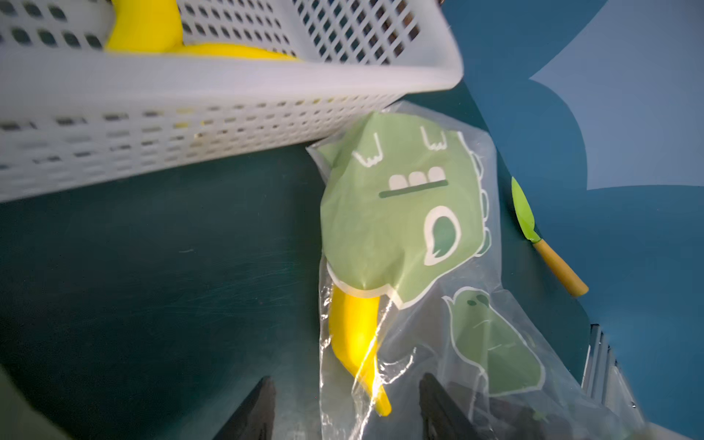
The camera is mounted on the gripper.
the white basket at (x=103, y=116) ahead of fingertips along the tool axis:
2.2 centimeters
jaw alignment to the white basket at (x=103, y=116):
7.7 centimeters to the left / 8.3 centimeters up
